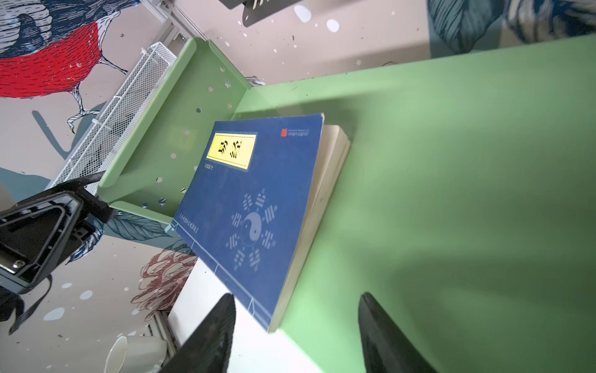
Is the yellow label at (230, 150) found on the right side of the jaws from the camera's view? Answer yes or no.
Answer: No
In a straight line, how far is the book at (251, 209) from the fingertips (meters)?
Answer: 0.086 meters
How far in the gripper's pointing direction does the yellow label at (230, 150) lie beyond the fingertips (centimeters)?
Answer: 14.5 centimeters
